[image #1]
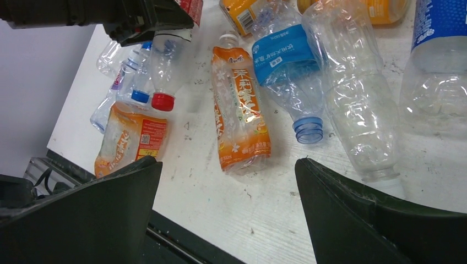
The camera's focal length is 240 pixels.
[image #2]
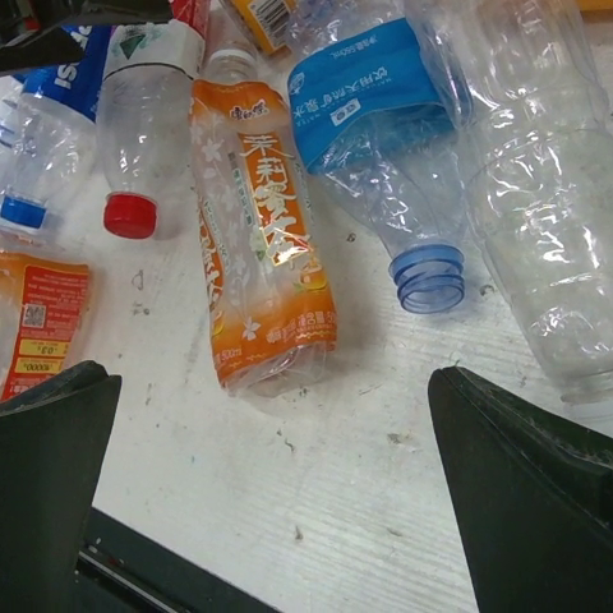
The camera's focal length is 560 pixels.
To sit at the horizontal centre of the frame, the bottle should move right.
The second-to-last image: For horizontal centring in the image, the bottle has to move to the left.
